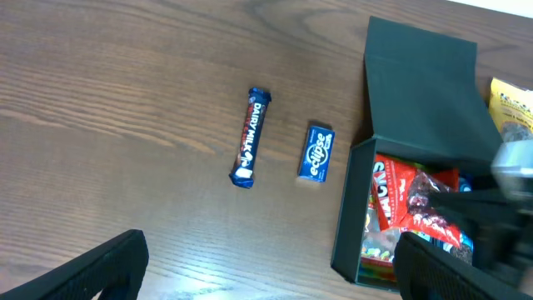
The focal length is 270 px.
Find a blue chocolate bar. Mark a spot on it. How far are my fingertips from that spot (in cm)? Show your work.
Where the fingertips would meet: pixel (265, 246), depth ≈ 9.5 cm
Blue chocolate bar: pixel (313, 165), depth ≈ 39.1 cm
Ahead = object depth − fingertip depth = 39.1 − 9.5 = 29.6 cm
Right of the fingertips ≈ 6.6 cm
Down from the fingertips ≈ -1.2 cm
Total distance = √(ahead² + right² + down²) = √(29.6² + 6.6² + (-1.2)²) = 30.4 cm
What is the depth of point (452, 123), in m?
0.389
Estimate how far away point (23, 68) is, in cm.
39.9
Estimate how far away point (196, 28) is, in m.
0.435
